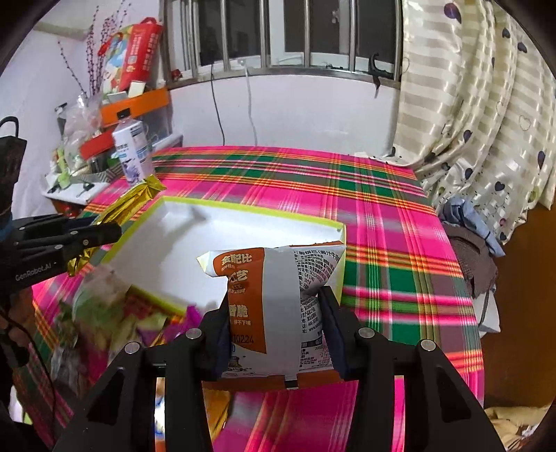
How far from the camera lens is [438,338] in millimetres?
161

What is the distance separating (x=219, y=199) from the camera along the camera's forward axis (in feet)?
1.147

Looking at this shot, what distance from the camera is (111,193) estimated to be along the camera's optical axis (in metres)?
0.403

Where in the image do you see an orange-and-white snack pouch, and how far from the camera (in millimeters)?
[275,306], 88 millimeters

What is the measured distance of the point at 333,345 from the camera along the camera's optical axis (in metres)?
0.079

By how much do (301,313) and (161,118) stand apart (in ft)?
2.964

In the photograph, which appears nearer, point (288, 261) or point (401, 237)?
point (288, 261)

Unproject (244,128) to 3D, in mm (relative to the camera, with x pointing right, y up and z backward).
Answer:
(-120, 389, -698)

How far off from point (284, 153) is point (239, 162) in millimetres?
115

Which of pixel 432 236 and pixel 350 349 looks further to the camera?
pixel 432 236

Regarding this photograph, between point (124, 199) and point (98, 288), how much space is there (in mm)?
98

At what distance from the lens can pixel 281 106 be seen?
61.2 cm

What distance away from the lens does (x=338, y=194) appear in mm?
359

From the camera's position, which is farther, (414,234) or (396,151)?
(396,151)

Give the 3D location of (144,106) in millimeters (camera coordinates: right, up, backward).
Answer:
(-471, 458, -543)

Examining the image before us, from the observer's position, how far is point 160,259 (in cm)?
24.9

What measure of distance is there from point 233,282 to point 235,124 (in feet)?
2.465

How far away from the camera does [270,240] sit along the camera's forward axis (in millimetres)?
270
